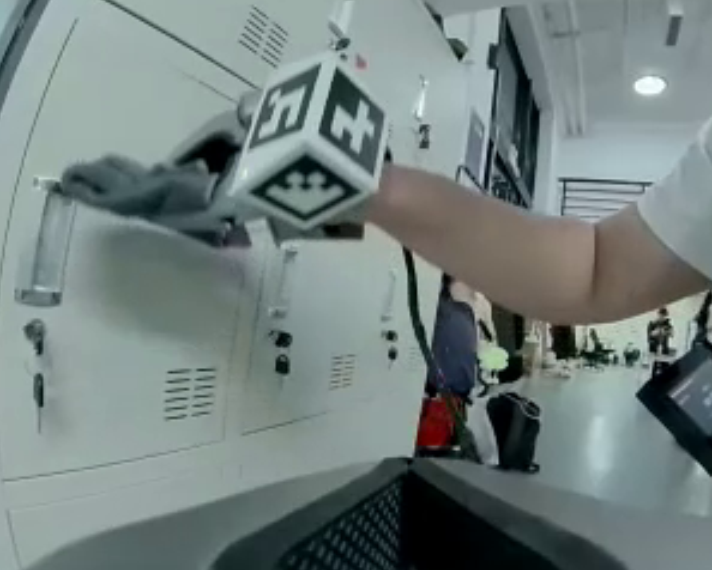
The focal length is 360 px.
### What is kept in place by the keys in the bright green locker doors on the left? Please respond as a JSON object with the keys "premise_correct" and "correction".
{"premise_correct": false, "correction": "The locker doors on the left are not bright green; they are white or pale grey. Keys are visible hanging from their locks, but what the lockers contain cannot be seen."}

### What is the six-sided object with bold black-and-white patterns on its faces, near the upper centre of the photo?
It is a cube bearing black-and-white visual markers, apparently fiducial tags.

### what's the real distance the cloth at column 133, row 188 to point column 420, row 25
They're about 728 mm apart.

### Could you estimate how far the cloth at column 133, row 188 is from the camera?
About 252 mm.

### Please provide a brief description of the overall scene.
A person's arm reaches across a bank of pale lockers, with a crumpled grey cloth held against one of the doors. A cube with black-and-white markers is positioned near the hand, and a dark piece of equipment with a mesh-like surface occupies the bottom of the view. Behind, bags and other items stand beside the lockers in a bright indoor room with a smooth floor.

